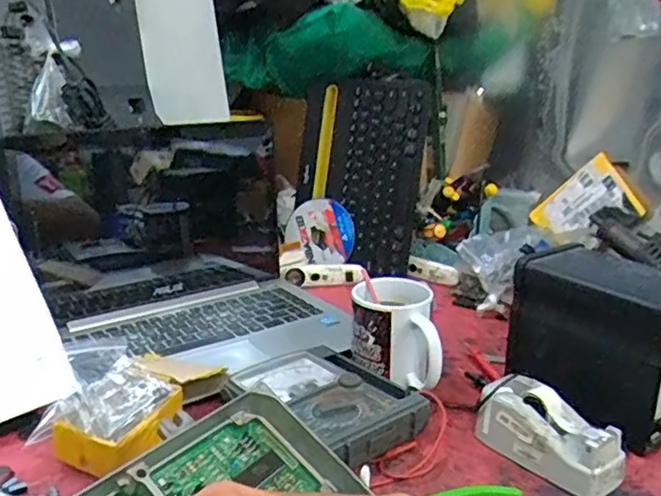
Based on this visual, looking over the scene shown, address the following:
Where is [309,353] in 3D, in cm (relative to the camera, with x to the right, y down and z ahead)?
(-2.1, 10.7, 63.6)

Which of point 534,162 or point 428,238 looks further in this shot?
point 534,162

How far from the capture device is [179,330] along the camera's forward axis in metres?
0.744

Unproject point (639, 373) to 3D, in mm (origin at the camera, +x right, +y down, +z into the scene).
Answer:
(261, 106, 534)

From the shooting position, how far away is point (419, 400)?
1.821ft

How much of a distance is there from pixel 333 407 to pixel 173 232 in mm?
607

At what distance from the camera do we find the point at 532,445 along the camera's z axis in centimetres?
50.9

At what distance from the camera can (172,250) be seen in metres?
1.046

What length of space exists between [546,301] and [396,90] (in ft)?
1.489

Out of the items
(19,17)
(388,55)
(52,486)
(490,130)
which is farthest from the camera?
(490,130)

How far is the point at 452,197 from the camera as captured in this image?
0.941m

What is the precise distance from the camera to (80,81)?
28.69 inches

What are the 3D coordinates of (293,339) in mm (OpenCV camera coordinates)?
(-42, 105, 720)

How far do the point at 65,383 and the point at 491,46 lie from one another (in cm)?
86.0

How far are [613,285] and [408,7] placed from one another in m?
0.533

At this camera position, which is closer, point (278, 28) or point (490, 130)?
point (278, 28)

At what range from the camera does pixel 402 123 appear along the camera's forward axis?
3.006 feet

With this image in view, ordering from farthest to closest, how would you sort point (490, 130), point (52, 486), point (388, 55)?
point (490, 130) → point (388, 55) → point (52, 486)

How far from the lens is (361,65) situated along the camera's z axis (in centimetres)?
91.7

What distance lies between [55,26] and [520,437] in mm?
668

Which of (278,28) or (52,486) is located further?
(278,28)

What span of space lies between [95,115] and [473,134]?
0.587m

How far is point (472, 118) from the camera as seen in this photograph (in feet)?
3.361
